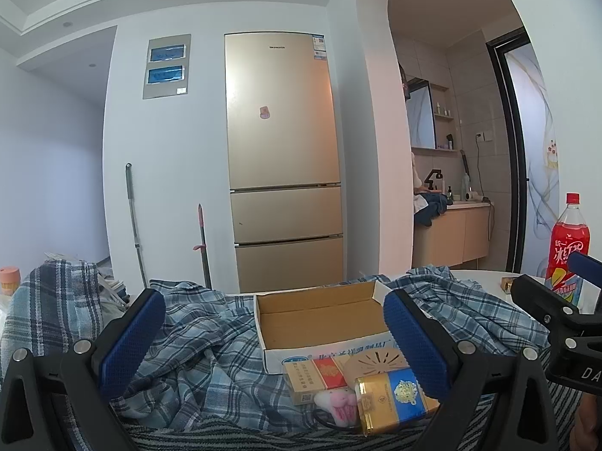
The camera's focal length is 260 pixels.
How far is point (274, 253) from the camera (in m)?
1.218
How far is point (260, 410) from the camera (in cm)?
21.0
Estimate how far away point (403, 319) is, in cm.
8.8
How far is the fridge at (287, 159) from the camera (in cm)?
122.8
